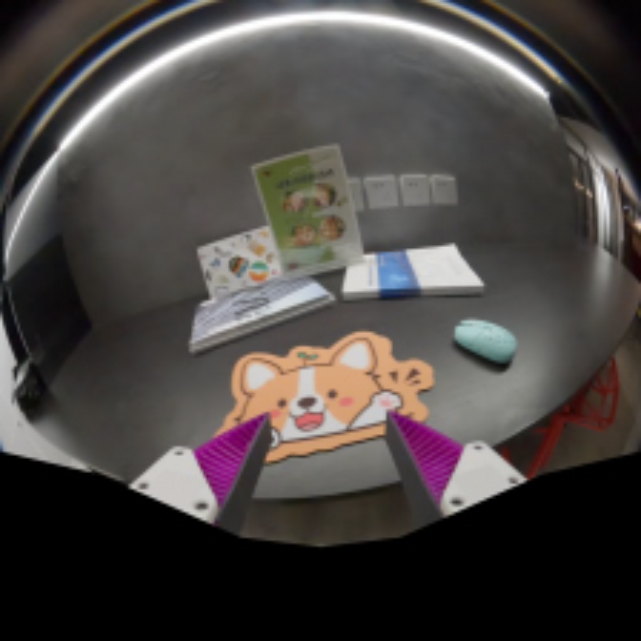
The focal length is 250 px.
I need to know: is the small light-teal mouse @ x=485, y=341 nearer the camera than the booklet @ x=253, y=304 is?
yes
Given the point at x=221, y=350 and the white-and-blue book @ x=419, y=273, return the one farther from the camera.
the white-and-blue book @ x=419, y=273
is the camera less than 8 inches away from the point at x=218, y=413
no
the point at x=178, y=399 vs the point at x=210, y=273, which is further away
the point at x=210, y=273
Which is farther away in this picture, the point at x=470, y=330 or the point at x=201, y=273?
the point at x=201, y=273
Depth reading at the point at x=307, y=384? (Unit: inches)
around 12.6 inches
